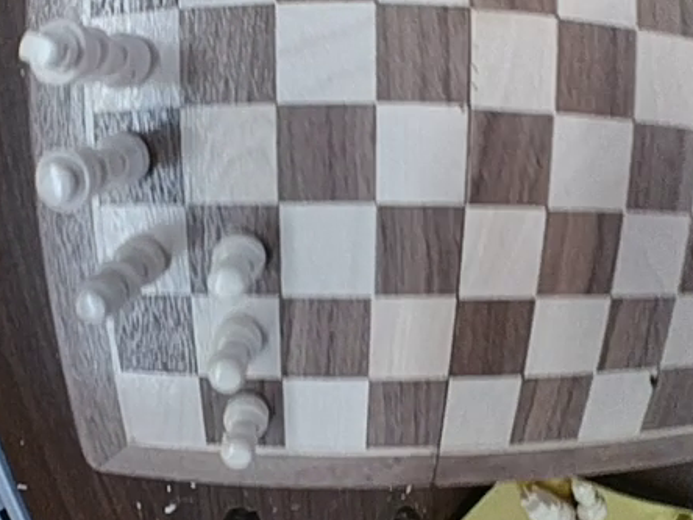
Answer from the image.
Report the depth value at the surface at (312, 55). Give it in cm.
about 14.7 cm

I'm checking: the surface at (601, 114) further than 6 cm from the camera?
yes

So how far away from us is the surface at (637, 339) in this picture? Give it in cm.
about 17.8 cm

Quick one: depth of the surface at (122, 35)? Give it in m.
about 0.136 m

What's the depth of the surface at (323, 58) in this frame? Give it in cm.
about 14.8 cm

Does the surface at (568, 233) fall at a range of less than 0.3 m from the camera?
yes

